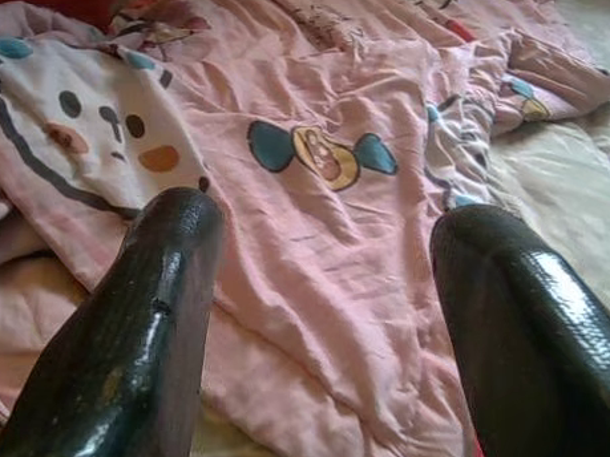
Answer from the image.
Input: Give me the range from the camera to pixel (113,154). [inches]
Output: 14.7 in, roughly.
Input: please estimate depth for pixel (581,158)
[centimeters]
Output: It's roughly 68.4 cm from the lens.
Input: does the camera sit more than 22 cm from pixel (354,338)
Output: yes
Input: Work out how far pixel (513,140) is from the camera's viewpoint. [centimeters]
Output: Depth: 67.7 cm.
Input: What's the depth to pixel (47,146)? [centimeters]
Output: Maybe 34.6 cm.
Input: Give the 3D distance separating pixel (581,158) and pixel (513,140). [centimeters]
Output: Roughly 9.0 cm in a straight line.
